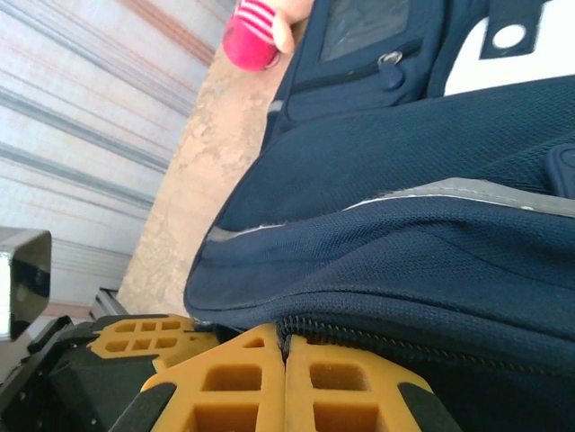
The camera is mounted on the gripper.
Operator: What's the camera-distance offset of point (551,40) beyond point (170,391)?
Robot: The depth offset of point (551,40) relative to point (170,391) is 11.1 cm.
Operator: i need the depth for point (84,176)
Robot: Point (84,176) lies at roughly 57.8 cm from the camera.
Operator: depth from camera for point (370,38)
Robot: Point (370,38) is at a depth of 26.7 cm.
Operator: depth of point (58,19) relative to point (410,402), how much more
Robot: The additional distance from the camera to point (58,19), beyond point (410,402), is 44.6 cm.
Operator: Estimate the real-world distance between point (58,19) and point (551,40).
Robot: In the real scene, point (58,19) and point (551,40) are separated by 60.3 cm, point to point.
